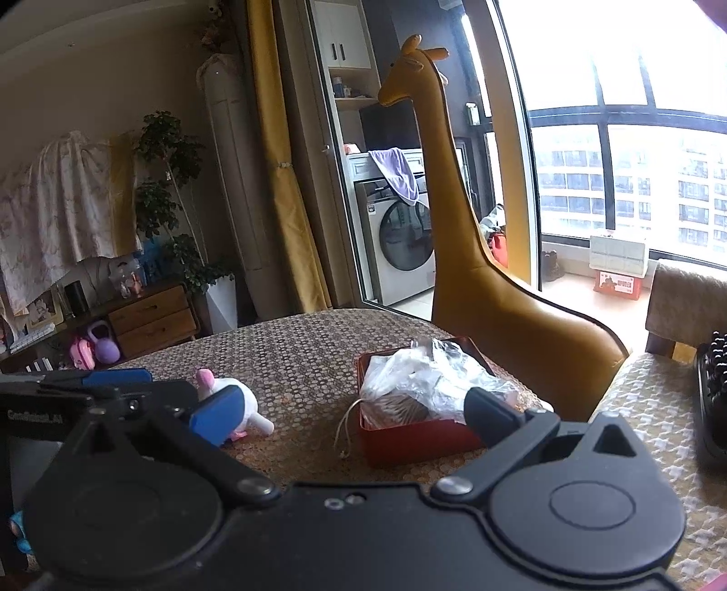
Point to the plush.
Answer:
(251,404)

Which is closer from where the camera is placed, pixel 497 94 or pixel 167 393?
pixel 167 393

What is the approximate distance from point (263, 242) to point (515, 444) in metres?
1.98

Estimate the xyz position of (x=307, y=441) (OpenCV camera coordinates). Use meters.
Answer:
(-0.070, 0.182, 0.440)

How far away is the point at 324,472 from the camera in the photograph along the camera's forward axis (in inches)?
15.13

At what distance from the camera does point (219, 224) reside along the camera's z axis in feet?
6.42

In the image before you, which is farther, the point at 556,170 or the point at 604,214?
the point at 556,170

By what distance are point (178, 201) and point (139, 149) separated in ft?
1.41

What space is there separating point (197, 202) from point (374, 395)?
6.326ft

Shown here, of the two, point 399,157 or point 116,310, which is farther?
point 399,157

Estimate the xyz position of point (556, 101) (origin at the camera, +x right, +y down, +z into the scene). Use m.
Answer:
(1.421, -1.493, 1.769)

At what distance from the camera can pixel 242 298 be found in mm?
2134

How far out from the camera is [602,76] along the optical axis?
1377 mm

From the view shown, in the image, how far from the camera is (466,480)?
58 mm

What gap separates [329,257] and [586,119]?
2.02 m

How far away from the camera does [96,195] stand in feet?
4.96

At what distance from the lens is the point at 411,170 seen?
6.682 feet

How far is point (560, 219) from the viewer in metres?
2.19
